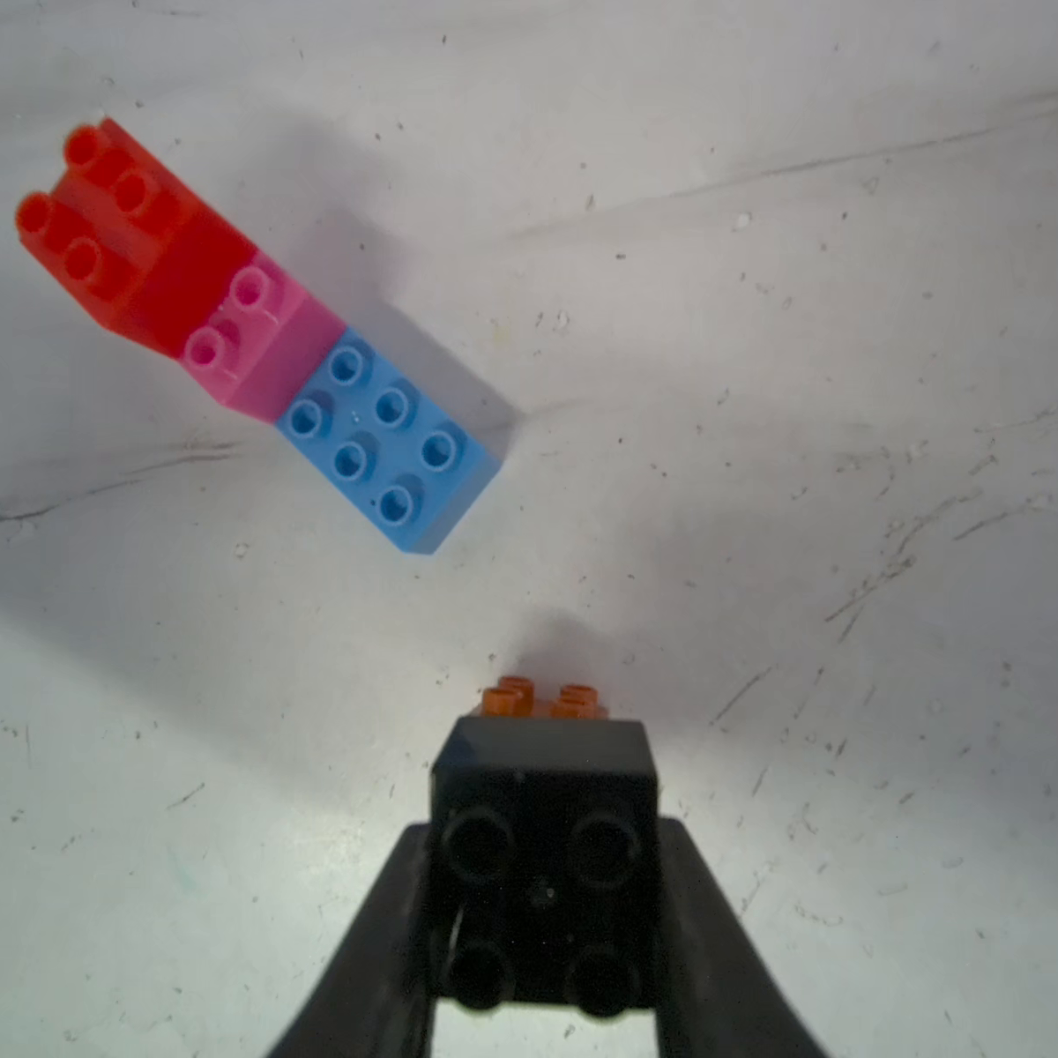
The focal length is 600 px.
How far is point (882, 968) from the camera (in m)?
0.139
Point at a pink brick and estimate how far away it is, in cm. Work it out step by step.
Position in the image: (257, 350)
Edge pixels: (216, 399), (301, 286)
Size in pixels = √((301 − 216)² + (399 − 286)²) = 141 px
Real size ≈ 3.1 cm
Depth = focal length × real size / size in pixels = 600 × 3.1 / 141 = 13.2 cm
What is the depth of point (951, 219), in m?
0.152
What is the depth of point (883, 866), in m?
0.141
